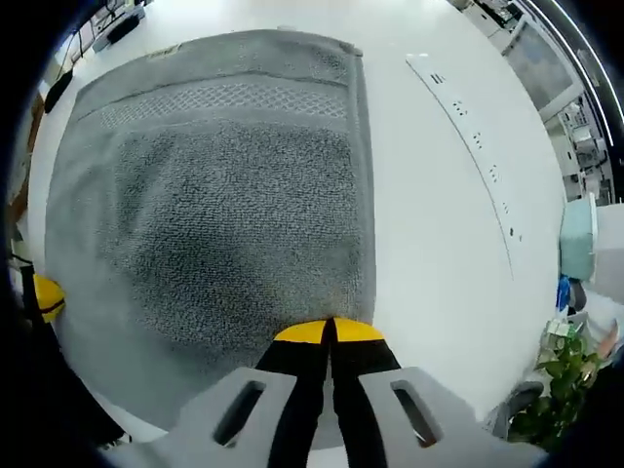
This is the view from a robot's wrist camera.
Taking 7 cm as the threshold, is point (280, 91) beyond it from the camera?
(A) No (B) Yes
B
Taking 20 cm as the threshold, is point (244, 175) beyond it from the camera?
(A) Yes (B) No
B
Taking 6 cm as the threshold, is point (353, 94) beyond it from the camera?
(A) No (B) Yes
B
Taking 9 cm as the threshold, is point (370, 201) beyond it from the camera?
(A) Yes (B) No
A
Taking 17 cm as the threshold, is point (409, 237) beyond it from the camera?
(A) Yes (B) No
B
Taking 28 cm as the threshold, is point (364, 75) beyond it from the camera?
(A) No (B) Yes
A
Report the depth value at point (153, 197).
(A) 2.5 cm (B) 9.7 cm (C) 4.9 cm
B
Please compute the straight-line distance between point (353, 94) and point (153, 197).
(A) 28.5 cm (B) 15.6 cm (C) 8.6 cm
B
